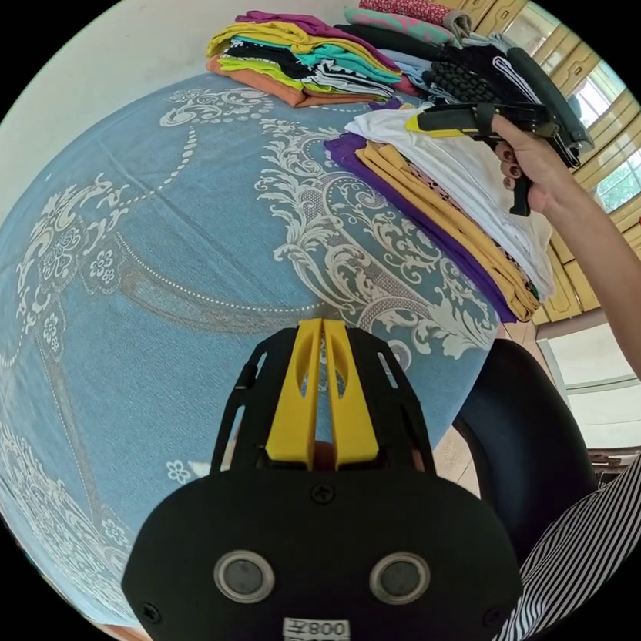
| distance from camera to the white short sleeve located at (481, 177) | 0.291 metres |
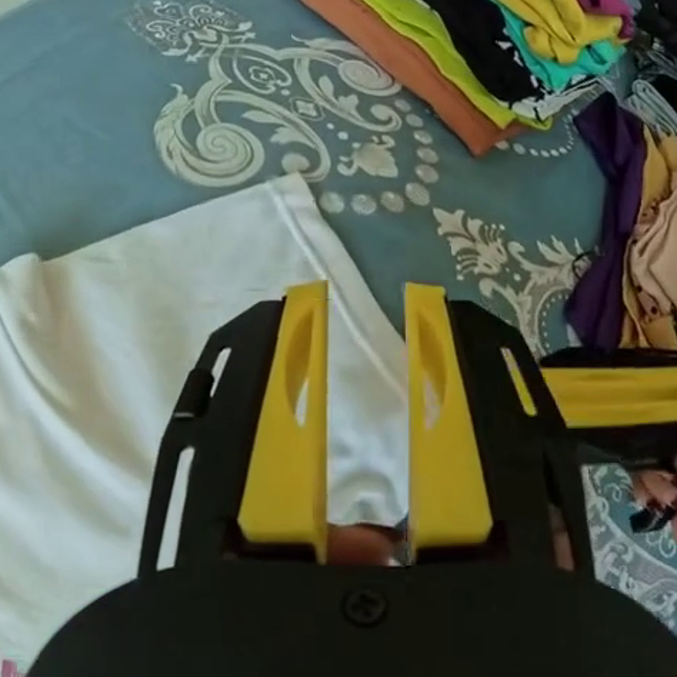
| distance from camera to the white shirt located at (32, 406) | 0.210 metres |
